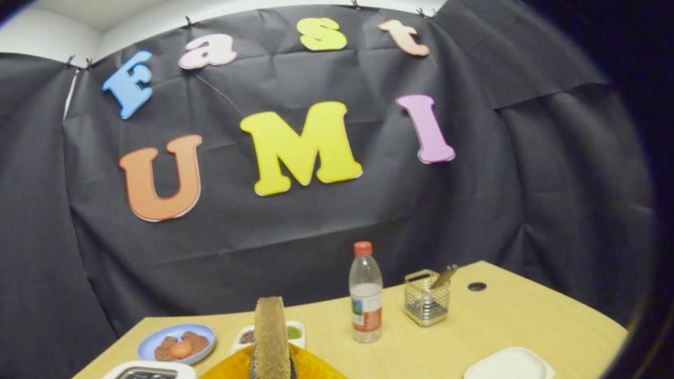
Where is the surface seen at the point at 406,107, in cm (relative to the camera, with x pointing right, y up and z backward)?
(27.8, 36.6, -90.7)

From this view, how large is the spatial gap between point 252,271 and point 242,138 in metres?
0.508

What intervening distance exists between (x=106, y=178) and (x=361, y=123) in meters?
0.945

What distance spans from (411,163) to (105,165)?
111.1cm

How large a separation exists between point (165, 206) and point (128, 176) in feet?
0.684

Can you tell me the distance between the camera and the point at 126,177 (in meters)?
0.665

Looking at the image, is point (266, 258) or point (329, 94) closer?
point (266, 258)

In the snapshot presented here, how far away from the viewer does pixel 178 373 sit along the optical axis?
0.151 meters

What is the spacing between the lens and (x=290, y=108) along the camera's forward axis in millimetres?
838

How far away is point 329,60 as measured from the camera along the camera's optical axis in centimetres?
88.6

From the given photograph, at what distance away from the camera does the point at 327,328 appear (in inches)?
19.37

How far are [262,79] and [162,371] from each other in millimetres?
973

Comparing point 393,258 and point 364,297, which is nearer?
point 364,297

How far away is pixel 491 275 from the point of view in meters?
0.605

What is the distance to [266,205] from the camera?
0.784 m

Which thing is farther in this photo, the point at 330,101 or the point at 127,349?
the point at 330,101

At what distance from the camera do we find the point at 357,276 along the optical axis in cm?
42.6

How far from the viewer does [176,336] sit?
42.8cm

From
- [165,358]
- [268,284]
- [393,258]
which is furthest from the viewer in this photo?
[393,258]

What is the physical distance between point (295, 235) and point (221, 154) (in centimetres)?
39.1

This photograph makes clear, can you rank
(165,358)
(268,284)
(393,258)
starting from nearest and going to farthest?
(165,358) → (268,284) → (393,258)

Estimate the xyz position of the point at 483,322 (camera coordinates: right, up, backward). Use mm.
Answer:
(332, -287, -393)

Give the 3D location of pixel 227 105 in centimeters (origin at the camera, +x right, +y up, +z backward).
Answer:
(-36.1, 35.5, -79.5)
